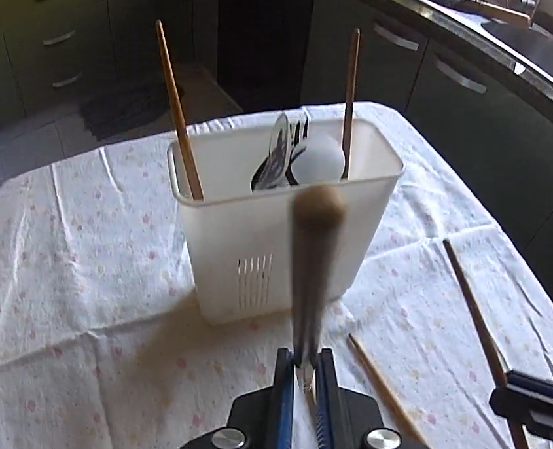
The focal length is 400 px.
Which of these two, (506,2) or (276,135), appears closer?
(276,135)

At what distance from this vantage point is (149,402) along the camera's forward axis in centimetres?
28.7

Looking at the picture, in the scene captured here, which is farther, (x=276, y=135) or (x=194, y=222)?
(x=276, y=135)

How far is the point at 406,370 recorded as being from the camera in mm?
319

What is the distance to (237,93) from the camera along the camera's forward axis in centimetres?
164.4

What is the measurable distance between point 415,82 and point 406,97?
0.050m

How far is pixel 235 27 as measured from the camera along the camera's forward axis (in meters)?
1.422

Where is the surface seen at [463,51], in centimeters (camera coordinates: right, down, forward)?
(35.1, -34.2, 66.6)

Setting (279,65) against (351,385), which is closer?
(351,385)

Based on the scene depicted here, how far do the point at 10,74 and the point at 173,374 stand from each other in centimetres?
171.3

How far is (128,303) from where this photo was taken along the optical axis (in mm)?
343

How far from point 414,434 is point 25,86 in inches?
74.43

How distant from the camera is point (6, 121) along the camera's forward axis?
1514 millimetres

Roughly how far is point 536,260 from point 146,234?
0.716 metres

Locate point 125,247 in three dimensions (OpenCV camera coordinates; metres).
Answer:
(-0.151, 0.020, 0.385)

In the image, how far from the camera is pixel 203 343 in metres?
0.324

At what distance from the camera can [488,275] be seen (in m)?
0.394
